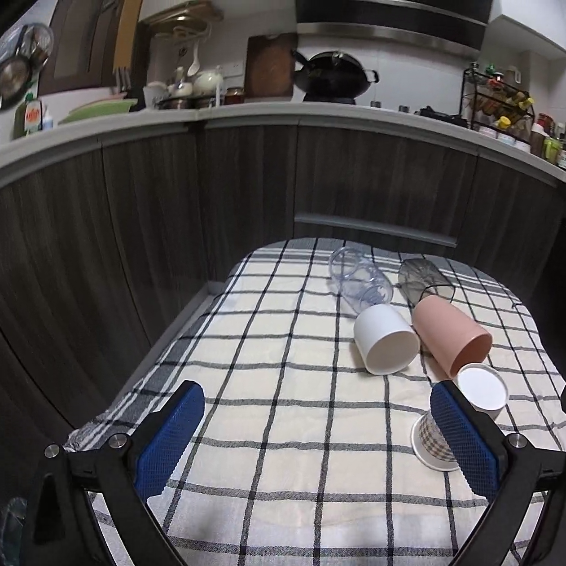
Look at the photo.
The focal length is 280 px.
Would a gripper starting at the left edge of the image have more or less risk of hitting the pink cup located at (451, 335) than one at the right edge? Answer: Less
After turning this image a quarter turn counterclockwise, is the white cup located at (478, 381) below or above the paper cup located at (386, 341)? Answer: Above
After spinning the image half a turn, is the paper cup located at (386, 341) on the right-hand side? Answer: No
Suppose a leash fixed at the camera lets a toy go as far as the white cup located at (478, 381) at most. Could the toy get to the paper cup located at (386, 341)? Answer: No
